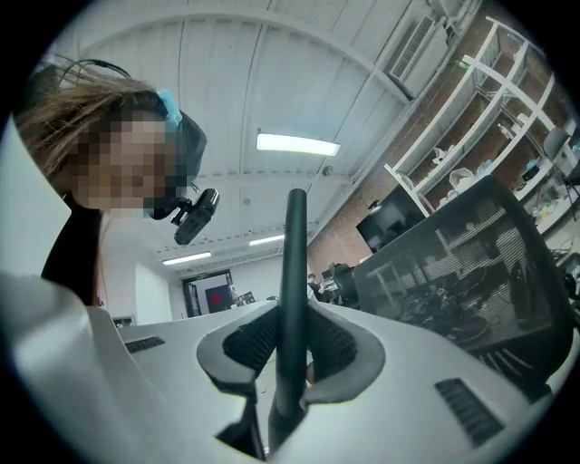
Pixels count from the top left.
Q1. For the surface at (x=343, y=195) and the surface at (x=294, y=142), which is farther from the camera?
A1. the surface at (x=343, y=195)

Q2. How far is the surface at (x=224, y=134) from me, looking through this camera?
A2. 1.49 metres

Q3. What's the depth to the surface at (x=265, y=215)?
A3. 3.48 metres

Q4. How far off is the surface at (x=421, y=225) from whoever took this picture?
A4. 0.29 metres

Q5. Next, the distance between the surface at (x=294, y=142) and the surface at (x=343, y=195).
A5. 2.31 metres

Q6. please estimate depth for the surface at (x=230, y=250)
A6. 4.46 metres

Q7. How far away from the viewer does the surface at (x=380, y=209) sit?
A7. 2.24 metres

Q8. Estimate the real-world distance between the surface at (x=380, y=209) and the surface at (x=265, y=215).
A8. 2.62 metres

